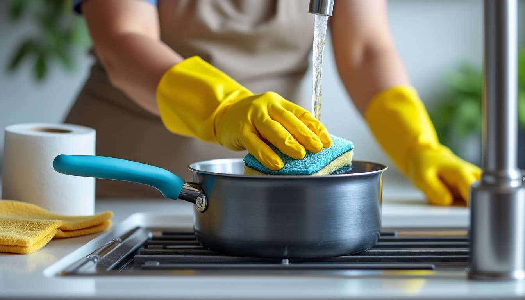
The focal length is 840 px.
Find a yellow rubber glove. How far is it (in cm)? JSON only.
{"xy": [235, 114], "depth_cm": 92.4}
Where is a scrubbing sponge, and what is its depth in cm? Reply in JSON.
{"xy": [310, 161], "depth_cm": 79.5}
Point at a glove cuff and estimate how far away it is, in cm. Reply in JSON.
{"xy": [195, 97], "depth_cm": 103.2}
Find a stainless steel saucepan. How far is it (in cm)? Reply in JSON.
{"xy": [260, 205], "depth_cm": 74.4}
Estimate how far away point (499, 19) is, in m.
0.664
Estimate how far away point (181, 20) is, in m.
1.379
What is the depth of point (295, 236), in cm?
74.6
